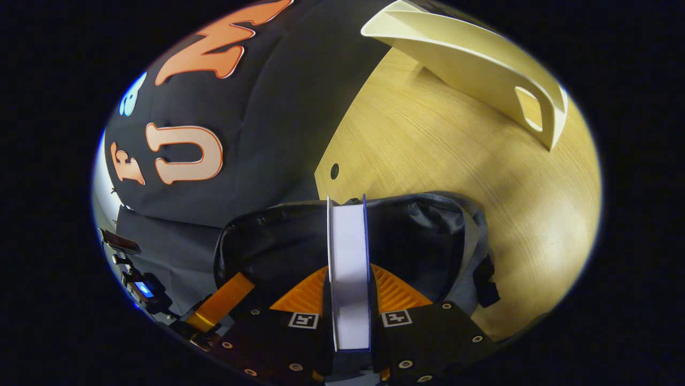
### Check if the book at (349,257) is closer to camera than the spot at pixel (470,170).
yes

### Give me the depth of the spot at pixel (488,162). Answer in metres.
It's 0.161m away.

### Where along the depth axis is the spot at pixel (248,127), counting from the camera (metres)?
That's 0.418m.

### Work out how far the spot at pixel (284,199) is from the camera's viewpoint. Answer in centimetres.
About 81.8cm.

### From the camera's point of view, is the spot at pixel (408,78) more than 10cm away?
yes

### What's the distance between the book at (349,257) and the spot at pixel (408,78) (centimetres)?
Close to 41.4cm.

